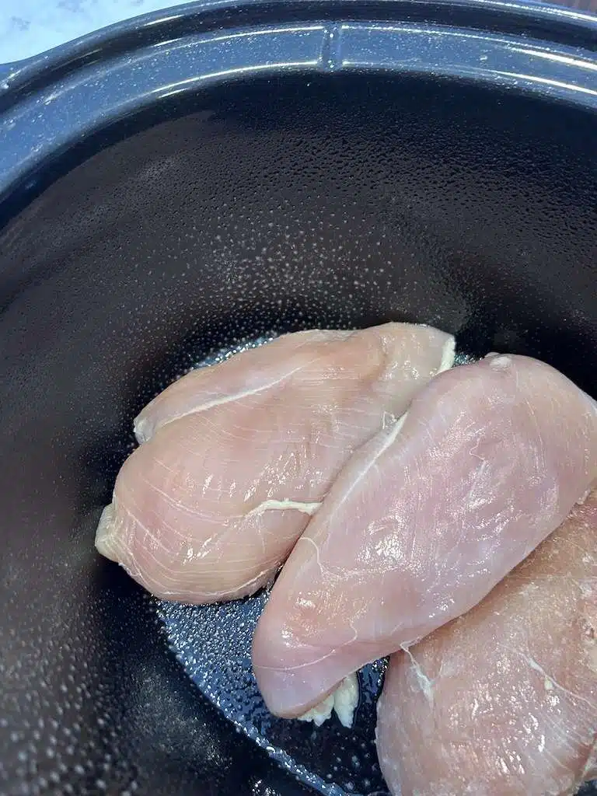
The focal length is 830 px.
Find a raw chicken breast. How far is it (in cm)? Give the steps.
Location: (255, 454)
Edges: (121, 562), (424, 326)
Size in the image = sqrt((424 - 121)**2 + (562 - 326)**2) = 384 px
Physical size ~ 16.5 cm
Depth = focal length * physical size / size in the image = 830 * 16.5 / 384 = 35.7 cm
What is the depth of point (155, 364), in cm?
41.2
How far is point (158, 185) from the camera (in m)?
0.365
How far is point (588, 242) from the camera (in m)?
0.358
